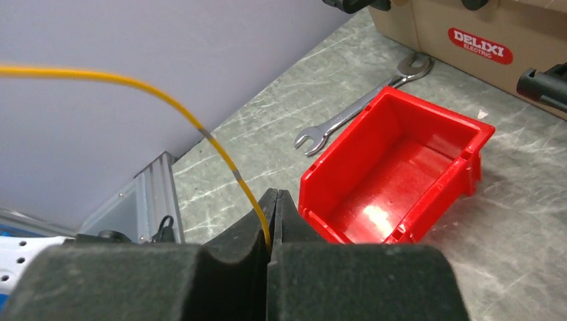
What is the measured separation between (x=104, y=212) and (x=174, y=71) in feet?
1.145

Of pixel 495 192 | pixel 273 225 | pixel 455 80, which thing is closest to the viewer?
pixel 273 225

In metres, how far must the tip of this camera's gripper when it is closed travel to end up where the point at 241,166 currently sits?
0.349

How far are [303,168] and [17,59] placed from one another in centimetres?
45.8

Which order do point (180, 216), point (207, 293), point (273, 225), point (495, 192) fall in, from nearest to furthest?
point (207, 293) < point (273, 225) < point (495, 192) < point (180, 216)

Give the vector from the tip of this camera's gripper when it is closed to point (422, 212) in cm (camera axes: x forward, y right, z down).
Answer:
(8.6, 11.4, 2.5)

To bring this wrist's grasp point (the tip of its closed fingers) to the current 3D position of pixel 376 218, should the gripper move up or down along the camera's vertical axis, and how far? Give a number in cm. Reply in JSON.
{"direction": "down", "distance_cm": 4.9}

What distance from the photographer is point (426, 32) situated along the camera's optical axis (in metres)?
0.366

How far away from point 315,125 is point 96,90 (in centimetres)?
38.5

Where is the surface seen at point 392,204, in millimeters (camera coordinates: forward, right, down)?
(330, 118, 52)

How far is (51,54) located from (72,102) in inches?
3.27

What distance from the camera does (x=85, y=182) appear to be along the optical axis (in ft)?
1.953

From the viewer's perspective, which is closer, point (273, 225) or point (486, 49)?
point (273, 225)

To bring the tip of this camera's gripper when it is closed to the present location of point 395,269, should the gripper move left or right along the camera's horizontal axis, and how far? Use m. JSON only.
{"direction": "right", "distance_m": 0.017}

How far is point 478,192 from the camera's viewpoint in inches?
11.59

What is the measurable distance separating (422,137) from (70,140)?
1.945 ft

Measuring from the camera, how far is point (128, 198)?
0.612 meters

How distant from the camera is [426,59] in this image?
409mm

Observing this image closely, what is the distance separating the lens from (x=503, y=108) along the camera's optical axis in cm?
32.5

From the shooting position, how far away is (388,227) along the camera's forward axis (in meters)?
0.320

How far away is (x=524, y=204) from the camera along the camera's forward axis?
26.9 centimetres

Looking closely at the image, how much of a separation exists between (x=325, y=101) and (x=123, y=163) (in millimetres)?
441

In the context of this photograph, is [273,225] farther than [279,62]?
No

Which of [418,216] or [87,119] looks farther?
[87,119]

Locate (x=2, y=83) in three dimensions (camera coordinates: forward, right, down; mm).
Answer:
(442, -441, -116)

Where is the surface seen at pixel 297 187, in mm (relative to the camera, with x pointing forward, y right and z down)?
(410, 12, 40)

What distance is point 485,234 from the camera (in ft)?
0.897
